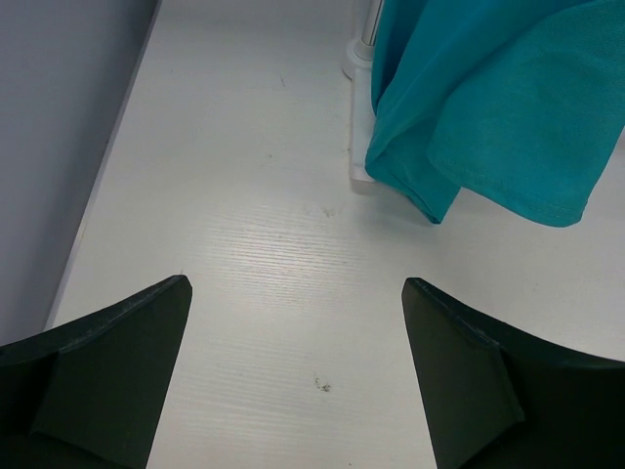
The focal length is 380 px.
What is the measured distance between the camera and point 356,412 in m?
0.367

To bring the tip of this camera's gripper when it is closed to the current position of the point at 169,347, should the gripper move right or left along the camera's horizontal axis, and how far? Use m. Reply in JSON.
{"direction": "left", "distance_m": 0.042}

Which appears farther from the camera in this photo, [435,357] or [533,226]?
[533,226]

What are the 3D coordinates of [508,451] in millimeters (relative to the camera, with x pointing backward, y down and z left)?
(-75, 42, -40)

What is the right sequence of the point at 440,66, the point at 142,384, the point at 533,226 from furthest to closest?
the point at 533,226 → the point at 440,66 → the point at 142,384

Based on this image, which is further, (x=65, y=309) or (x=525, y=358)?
(x=65, y=309)

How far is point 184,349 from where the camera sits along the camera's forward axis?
1.266 ft

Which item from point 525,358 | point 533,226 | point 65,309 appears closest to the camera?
point 525,358

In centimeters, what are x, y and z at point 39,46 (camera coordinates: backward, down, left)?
(-38.5, -19.8, 27.5)

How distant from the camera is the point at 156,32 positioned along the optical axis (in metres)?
0.530

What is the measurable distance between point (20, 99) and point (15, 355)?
0.404 meters

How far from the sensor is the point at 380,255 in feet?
1.384

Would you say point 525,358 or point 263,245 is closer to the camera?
point 525,358

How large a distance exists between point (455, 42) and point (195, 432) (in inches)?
15.12

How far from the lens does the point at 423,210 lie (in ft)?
1.400

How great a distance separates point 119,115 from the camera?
0.491 m

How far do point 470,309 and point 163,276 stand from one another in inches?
14.44

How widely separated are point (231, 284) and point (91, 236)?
0.562 ft

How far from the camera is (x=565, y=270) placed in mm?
417

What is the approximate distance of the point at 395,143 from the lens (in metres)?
0.350

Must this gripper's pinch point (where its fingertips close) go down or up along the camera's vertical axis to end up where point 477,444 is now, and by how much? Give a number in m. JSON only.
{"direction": "down", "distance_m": 0.029}

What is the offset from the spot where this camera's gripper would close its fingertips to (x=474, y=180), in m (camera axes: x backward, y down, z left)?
(-0.112, -0.058, -0.119)

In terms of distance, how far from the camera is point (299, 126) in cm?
47.8

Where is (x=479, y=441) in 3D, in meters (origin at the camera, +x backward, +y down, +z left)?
(-0.085, 0.045, -0.038)

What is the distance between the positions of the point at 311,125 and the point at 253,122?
0.073 metres

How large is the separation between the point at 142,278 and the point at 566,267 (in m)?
0.466

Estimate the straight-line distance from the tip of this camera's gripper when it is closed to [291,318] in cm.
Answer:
25.7
